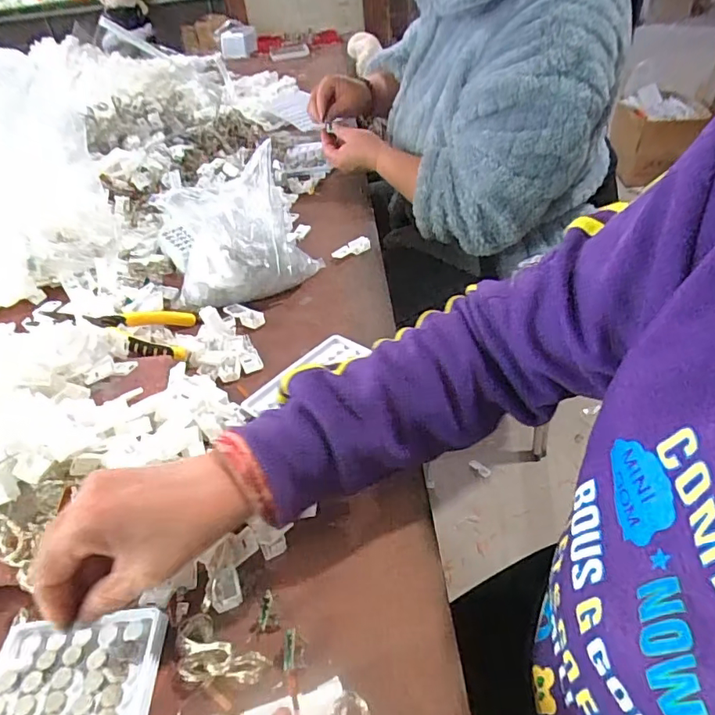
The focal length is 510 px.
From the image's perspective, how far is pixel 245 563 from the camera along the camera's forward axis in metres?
0.358

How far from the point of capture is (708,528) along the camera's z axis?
20.1 cm

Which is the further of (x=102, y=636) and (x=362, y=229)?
(x=362, y=229)

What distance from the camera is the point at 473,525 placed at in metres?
1.164

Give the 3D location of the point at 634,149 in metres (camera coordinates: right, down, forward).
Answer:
(1.248, -0.938, 2.312)

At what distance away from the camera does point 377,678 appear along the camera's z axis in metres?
0.299

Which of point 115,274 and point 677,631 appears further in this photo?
point 115,274

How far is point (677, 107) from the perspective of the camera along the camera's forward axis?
2.346 meters

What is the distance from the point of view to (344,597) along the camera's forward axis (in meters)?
0.337

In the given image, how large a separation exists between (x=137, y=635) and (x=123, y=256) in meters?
0.548

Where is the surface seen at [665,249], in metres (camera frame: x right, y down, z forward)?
(0.138, -0.048, 0.231)

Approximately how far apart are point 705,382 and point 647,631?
105 millimetres

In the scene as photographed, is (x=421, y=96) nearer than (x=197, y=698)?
No

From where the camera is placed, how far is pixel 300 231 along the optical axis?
73.9 centimetres

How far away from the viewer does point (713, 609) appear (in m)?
0.198

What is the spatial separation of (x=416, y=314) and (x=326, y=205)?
0.242 metres

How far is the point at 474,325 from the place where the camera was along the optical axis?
346 mm

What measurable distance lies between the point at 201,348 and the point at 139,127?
58.3 cm

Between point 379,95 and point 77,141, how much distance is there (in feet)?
1.657

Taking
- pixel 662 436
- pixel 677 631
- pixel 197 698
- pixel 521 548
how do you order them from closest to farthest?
pixel 677 631
pixel 662 436
pixel 197 698
pixel 521 548

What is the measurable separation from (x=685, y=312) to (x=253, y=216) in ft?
1.608

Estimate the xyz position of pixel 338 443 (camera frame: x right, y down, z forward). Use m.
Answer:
(-0.012, 0.052, 0.315)

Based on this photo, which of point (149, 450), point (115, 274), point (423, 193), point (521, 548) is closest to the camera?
point (149, 450)
